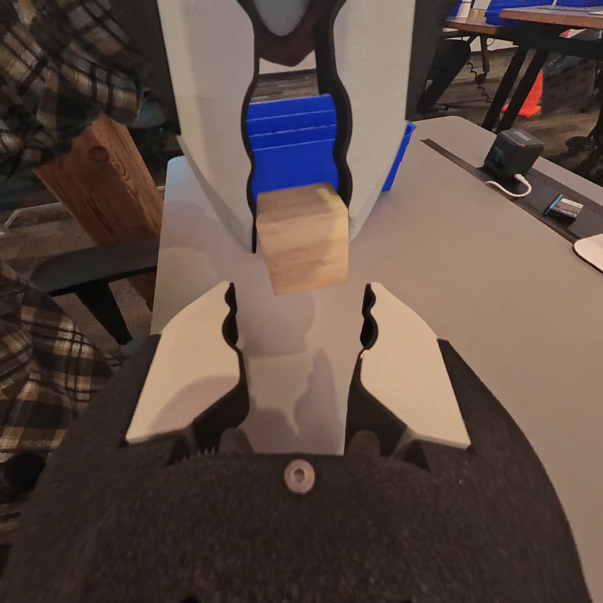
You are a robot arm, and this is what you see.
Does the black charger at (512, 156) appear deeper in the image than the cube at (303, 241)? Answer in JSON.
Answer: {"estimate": true}
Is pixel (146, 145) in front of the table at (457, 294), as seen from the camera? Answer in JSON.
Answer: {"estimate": false}
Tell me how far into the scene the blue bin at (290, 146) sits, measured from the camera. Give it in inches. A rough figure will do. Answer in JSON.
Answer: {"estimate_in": 14}
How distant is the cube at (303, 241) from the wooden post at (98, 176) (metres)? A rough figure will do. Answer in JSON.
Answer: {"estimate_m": 0.72}
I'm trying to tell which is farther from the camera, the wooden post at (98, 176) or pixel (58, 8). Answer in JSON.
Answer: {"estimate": "wooden post at (98, 176)"}
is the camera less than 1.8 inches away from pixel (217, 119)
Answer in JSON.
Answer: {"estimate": false}
